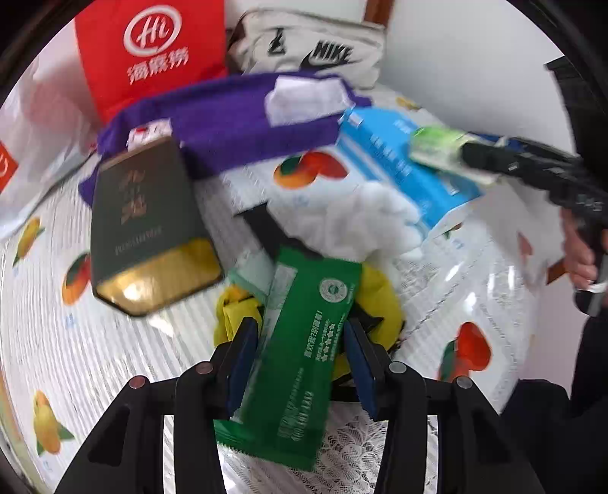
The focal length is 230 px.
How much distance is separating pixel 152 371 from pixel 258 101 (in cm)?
36.7

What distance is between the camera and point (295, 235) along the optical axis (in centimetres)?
18.6

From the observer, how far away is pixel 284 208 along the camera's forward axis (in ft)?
0.665

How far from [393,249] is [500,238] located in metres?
0.221

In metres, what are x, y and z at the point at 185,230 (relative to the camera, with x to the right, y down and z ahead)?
(-0.059, -0.017, 0.110)

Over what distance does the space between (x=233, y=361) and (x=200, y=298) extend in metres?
0.093

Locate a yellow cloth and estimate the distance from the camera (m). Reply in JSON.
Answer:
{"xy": [376, 304], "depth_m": 0.137}

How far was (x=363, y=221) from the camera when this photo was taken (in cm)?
15.1

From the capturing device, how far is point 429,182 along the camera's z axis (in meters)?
0.166

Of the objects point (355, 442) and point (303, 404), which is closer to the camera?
point (303, 404)

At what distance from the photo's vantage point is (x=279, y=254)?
152 mm

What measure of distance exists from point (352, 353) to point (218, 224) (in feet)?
0.484

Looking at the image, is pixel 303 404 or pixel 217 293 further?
pixel 217 293

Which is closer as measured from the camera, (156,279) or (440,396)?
(440,396)

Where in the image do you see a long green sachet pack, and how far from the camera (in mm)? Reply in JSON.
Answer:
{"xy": [300, 353], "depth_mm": 111}

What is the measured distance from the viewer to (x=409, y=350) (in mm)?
154

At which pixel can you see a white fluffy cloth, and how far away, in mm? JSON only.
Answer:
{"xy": [361, 220], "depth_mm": 151}

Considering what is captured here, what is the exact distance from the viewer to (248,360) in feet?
0.299

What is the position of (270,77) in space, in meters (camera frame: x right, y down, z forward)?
(-0.050, -0.319, 0.304)

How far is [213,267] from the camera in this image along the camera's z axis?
14.2 cm
